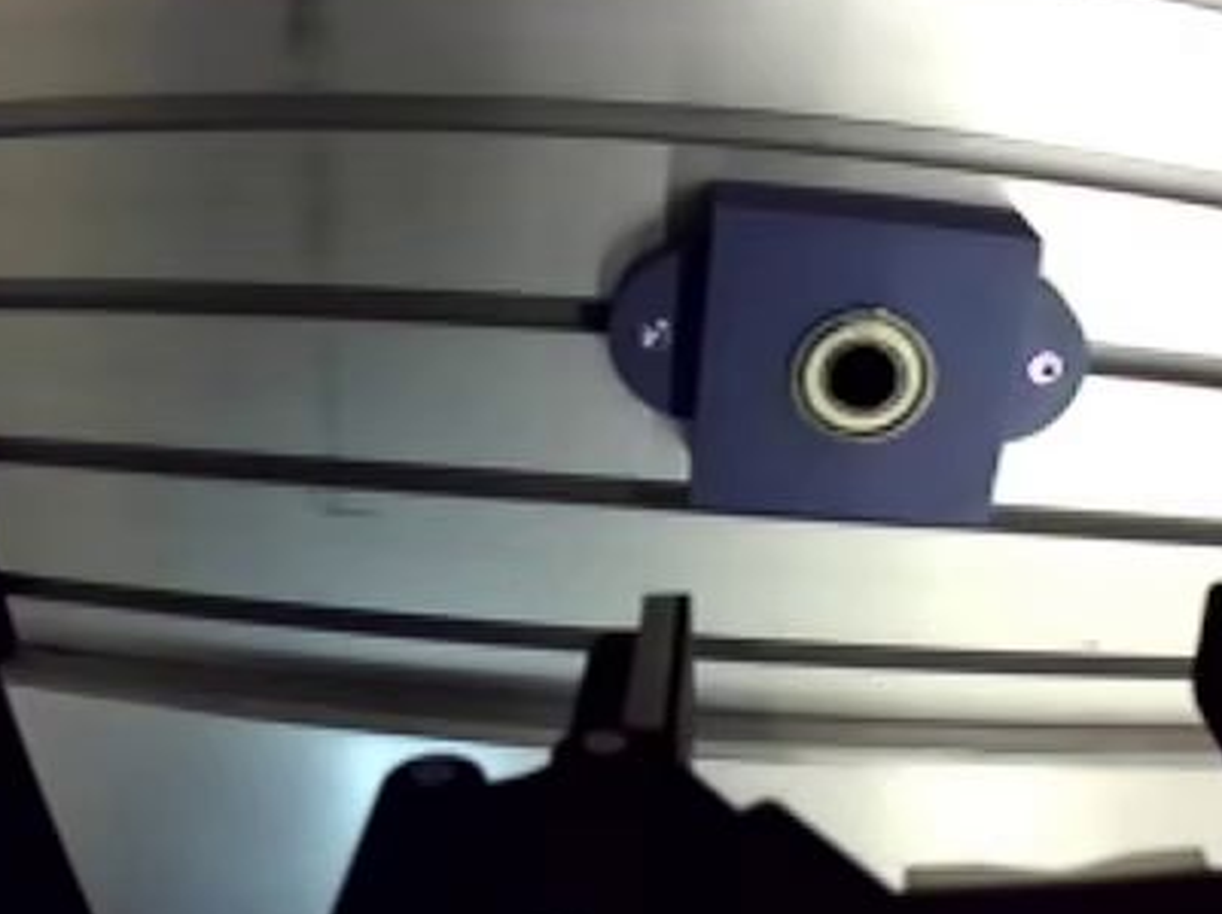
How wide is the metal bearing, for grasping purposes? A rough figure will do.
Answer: 33 millimetres
